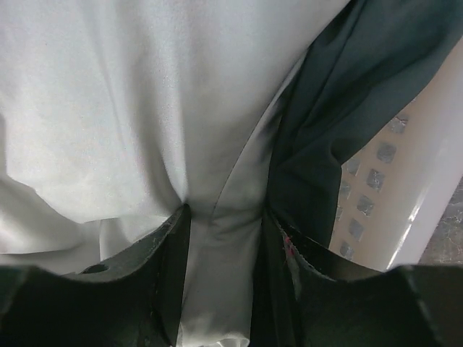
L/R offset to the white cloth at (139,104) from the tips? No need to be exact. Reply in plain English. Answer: Looks like 3 cm to the left.
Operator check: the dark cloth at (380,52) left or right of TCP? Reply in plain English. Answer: Going by the photo, right.
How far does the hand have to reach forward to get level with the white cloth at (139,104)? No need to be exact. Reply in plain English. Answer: 1 cm ahead.
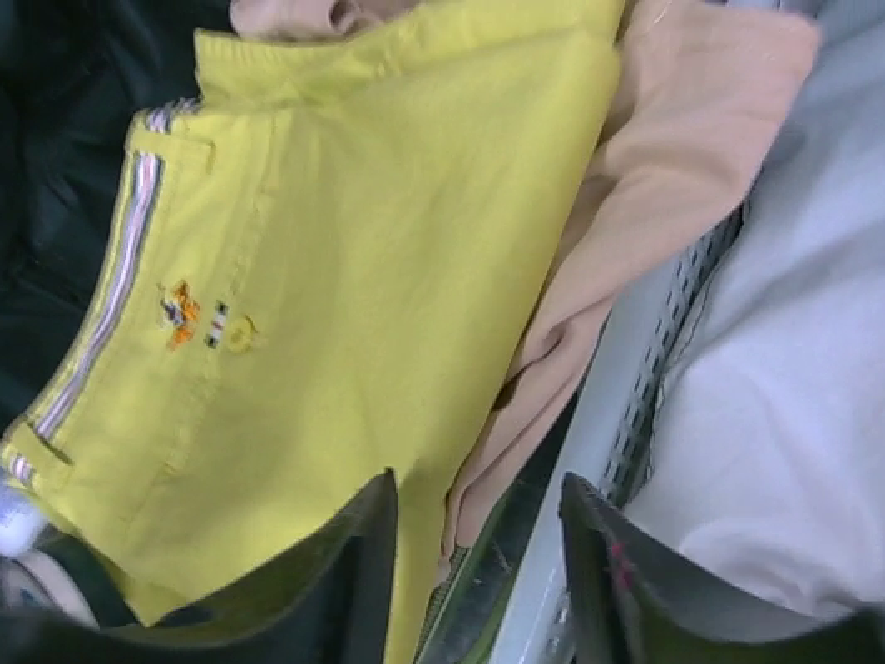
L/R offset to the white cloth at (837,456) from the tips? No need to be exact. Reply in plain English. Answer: Looks like 11 cm to the right.
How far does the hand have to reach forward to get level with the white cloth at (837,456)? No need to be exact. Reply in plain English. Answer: 4 cm ahead.
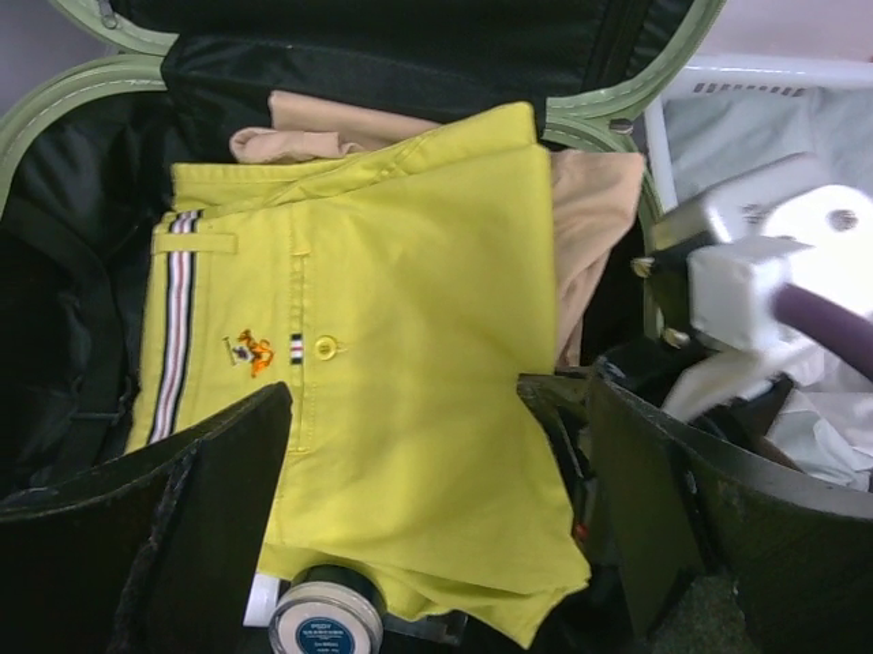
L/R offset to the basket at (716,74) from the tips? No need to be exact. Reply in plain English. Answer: Looks like 21 cm to the right.
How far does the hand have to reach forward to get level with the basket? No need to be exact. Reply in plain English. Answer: 32 cm ahead.
